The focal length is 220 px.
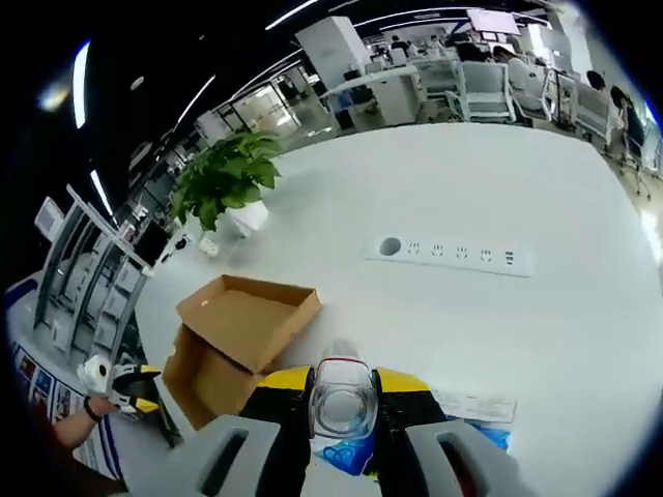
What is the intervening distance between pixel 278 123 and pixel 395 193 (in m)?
5.865

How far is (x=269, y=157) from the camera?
1.625ft

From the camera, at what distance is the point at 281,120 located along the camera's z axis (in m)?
4.676

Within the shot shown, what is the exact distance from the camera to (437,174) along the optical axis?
452 millimetres

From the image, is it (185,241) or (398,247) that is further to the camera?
(185,241)

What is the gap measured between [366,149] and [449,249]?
508mm

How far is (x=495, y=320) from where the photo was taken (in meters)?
0.239

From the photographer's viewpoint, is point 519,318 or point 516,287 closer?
point 519,318

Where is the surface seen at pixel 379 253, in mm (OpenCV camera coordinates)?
(66, -25, 389)

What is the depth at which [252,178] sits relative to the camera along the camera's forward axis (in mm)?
516

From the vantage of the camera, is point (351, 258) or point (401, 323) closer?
point (401, 323)

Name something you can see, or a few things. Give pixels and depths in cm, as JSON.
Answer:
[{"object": "power strip", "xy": [452, 252], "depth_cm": 32.8}, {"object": "box", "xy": [243, 327], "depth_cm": 35.3}]

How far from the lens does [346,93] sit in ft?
10.223

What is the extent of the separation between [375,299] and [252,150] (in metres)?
0.463

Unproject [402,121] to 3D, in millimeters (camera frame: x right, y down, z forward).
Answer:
(817, -1991, 2435)

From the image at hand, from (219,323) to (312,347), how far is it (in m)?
0.195

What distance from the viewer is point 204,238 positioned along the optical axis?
2.066 feet

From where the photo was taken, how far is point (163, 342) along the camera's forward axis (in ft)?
1.791
